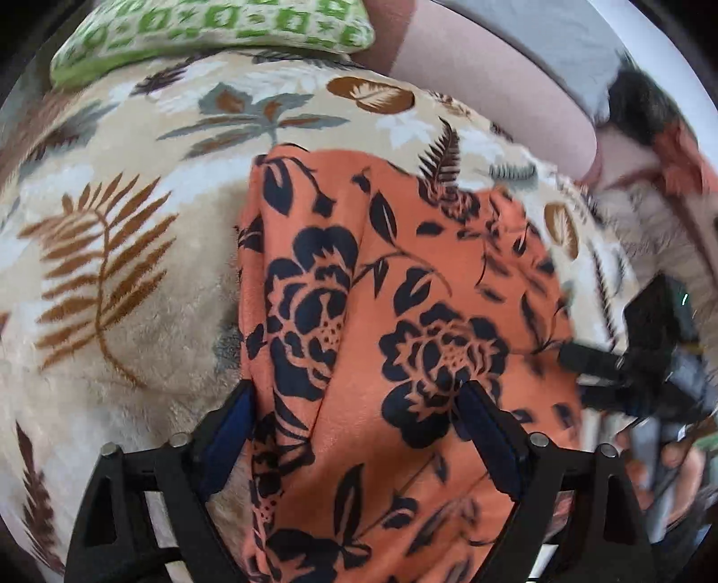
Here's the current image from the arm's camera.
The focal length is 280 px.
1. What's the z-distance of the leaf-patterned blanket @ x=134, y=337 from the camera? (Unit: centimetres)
11
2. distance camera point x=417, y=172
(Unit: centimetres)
25
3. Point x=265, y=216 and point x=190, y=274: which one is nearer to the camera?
point x=265, y=216
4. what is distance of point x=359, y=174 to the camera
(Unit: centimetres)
13
